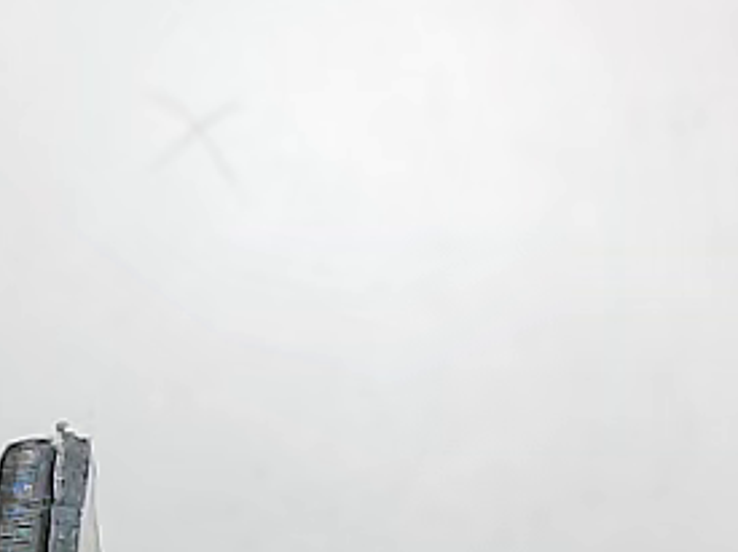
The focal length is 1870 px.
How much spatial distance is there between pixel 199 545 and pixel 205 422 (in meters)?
0.01

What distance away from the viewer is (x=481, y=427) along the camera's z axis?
8.17 inches

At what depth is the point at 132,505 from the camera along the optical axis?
19.6 cm

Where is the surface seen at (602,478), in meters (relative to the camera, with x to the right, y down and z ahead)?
(0.027, 0.023, 0.208)

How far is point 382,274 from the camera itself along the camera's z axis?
0.695 feet

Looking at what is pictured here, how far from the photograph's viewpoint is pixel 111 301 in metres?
0.20

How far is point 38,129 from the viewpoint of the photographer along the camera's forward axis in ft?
0.69

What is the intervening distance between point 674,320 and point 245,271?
0.05 meters

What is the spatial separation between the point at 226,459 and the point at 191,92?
0.146ft

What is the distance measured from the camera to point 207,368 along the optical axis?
0.20 meters

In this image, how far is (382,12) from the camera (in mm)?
225

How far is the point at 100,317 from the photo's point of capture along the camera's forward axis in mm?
203

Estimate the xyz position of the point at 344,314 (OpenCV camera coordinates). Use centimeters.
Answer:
(-0.3, 0.4, 20.9)

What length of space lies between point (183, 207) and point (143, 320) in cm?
1.4

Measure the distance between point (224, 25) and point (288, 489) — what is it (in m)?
0.06

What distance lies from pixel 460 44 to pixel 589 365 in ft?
0.14

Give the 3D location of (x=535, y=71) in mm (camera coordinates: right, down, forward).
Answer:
(20, -25, 226)

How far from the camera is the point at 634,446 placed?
8.29 inches
